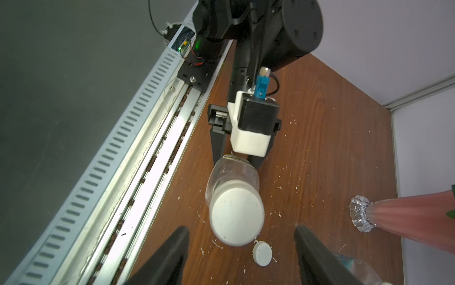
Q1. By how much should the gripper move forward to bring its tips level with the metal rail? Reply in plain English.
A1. Along the tool axis, the metal rail sits beyond the tool tip by 8.4 inches.

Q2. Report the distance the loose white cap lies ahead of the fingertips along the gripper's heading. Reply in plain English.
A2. Moving straight along its axis, the tool tip reaches the level of the loose white cap after 5.6 inches.

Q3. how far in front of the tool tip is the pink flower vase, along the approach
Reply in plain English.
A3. To be level with the pink flower vase, the gripper must still advance 7.6 inches.

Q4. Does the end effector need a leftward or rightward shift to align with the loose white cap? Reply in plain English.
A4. Relative to my fingers, the loose white cap is on my right.

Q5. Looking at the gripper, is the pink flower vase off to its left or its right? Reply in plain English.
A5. The pink flower vase is positioned to the gripper's right.

